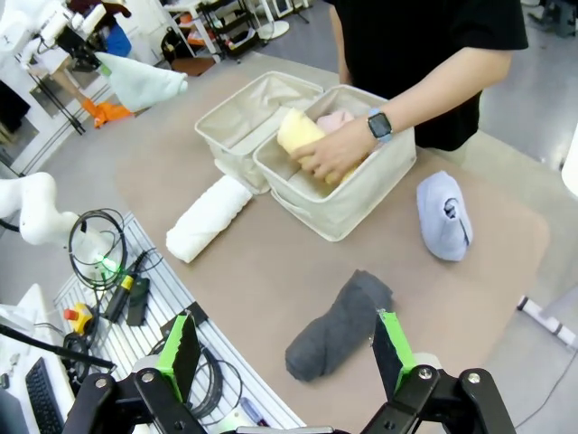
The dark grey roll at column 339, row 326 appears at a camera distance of 49.3 cm.
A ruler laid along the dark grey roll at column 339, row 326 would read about 21.0 cm.
